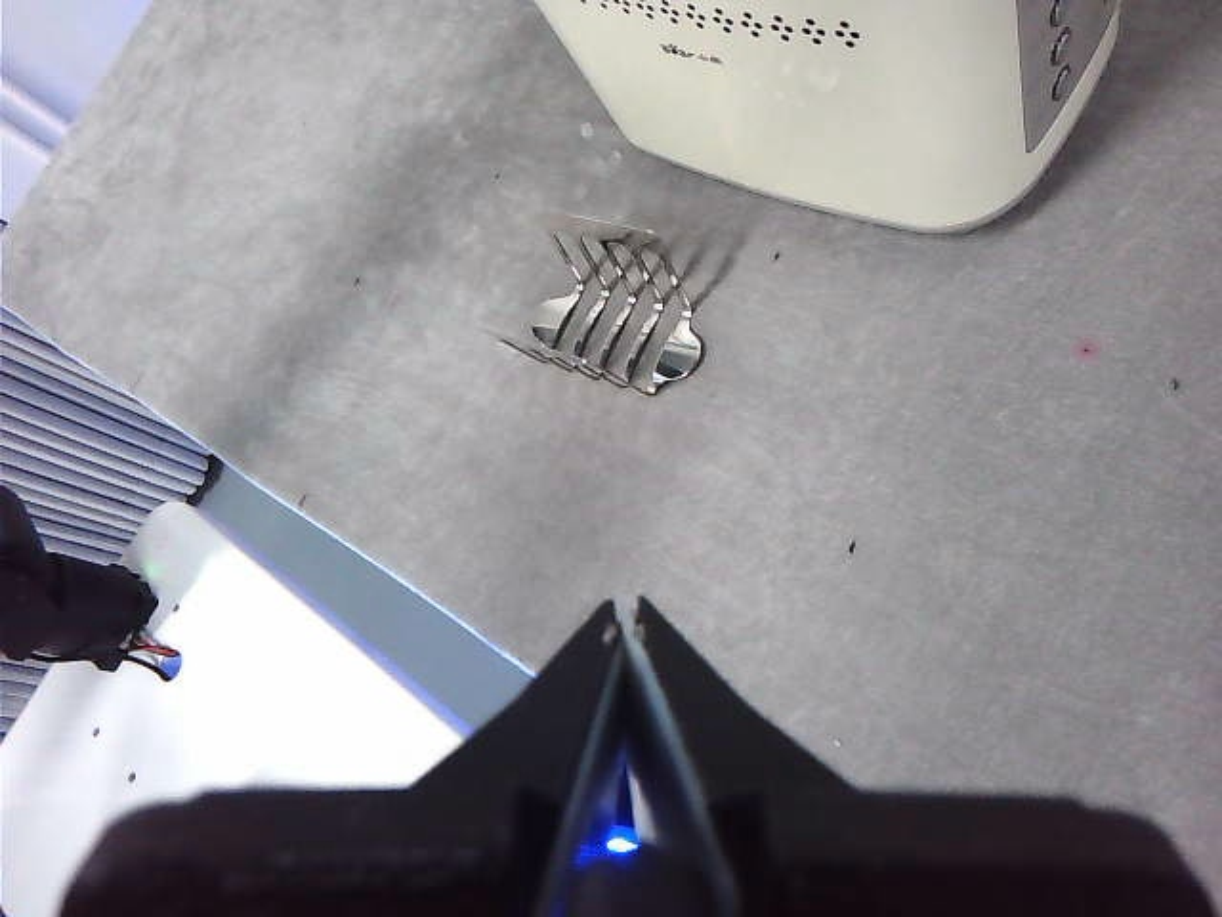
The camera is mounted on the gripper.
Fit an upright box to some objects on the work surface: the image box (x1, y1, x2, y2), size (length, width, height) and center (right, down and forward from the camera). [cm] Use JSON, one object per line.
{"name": "metal toast rack", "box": [504, 220, 705, 395], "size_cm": [12.2, 8.6, 1.8], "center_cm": [0.0, -8.9, 49.2]}

